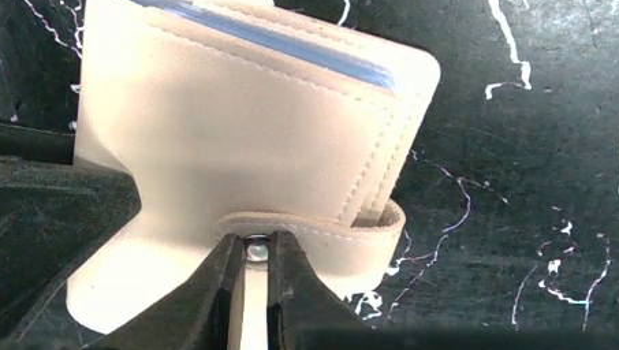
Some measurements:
the spot at column 487, row 245 observed depth - 16.4 centimetres.
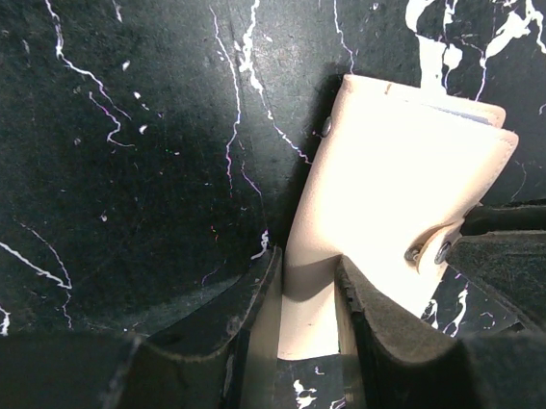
the spot at column 455, row 292 observed depth - 20.9 centimetres.
